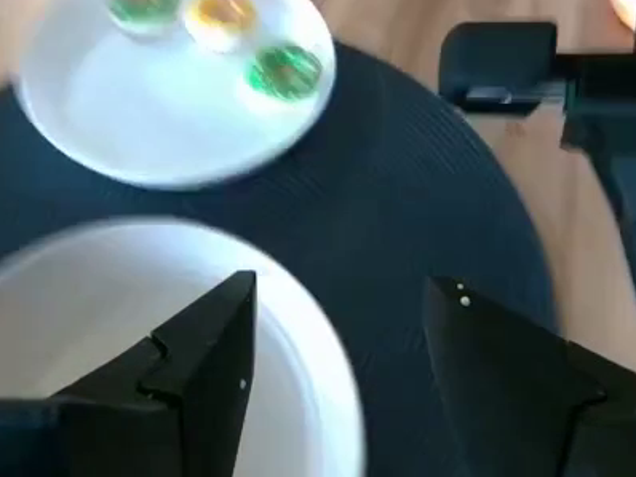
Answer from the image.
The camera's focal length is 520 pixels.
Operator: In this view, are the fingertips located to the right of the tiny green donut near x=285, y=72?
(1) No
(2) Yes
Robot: 2
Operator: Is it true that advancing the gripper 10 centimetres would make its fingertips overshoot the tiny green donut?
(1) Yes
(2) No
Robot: 2
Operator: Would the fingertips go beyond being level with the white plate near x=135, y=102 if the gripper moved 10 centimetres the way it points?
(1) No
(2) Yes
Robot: 1
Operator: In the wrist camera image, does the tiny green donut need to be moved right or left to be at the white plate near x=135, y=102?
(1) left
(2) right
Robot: 1
